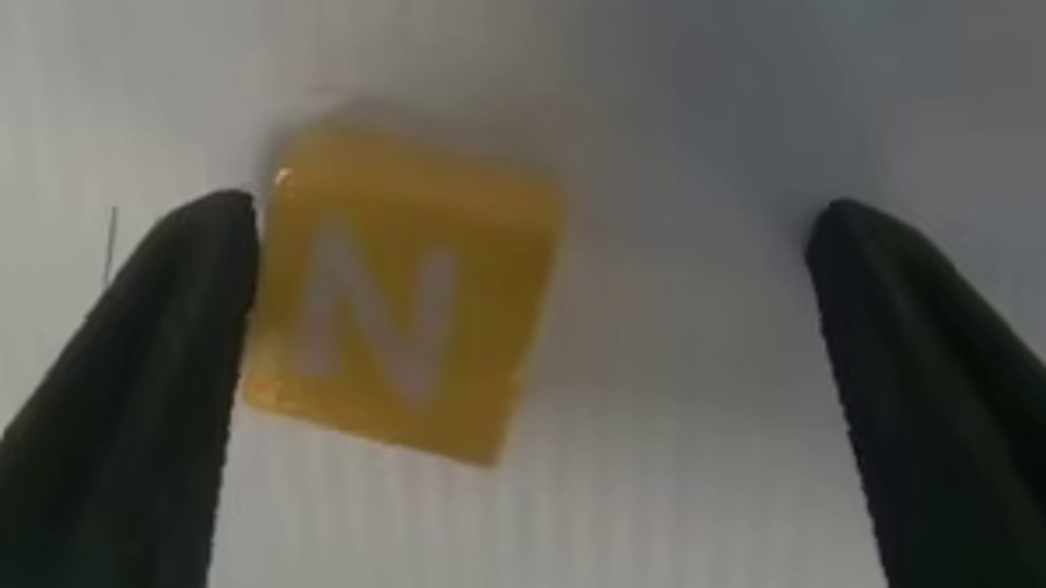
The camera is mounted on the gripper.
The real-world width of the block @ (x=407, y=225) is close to 3.1 cm.
